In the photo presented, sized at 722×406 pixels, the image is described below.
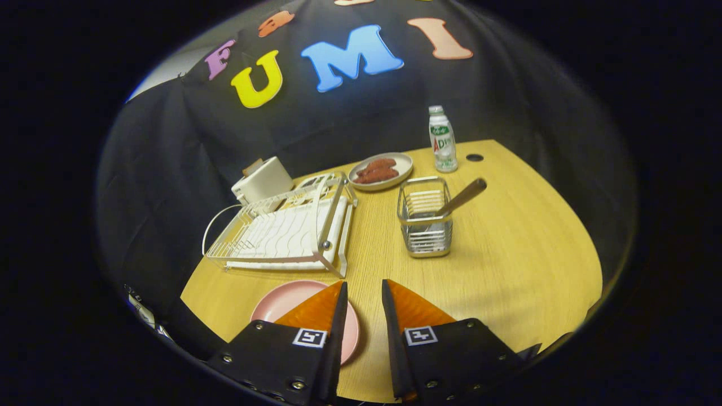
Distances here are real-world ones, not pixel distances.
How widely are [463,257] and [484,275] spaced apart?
0.159 feet

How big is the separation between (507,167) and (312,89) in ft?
2.371

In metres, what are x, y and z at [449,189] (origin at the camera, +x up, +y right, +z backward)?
(0.056, 0.193, -0.394)

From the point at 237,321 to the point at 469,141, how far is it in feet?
3.068

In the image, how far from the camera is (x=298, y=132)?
0.674 m

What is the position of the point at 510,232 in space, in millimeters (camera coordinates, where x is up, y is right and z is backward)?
(-42, 237, -234)

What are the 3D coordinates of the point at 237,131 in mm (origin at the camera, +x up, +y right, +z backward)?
(450, -639, -666)

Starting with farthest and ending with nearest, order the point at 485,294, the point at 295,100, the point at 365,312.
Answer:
the point at 295,100, the point at 365,312, the point at 485,294

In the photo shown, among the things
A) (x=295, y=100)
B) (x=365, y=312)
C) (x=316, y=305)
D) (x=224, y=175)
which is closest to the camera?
(x=316, y=305)

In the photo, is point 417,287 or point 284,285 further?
point 284,285

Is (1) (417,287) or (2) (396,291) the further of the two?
(1) (417,287)

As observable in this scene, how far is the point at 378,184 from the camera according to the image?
1.538ft

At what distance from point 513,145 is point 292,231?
0.881m

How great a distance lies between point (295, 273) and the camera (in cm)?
32.6

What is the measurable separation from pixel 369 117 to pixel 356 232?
0.498m

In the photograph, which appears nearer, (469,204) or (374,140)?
(469,204)

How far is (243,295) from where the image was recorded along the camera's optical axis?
1.000 feet

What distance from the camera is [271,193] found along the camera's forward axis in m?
0.585

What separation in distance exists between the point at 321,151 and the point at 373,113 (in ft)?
0.941

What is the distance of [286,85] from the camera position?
526mm

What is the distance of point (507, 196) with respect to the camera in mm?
300

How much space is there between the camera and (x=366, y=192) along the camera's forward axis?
1.663 feet

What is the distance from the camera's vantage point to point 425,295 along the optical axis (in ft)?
0.697
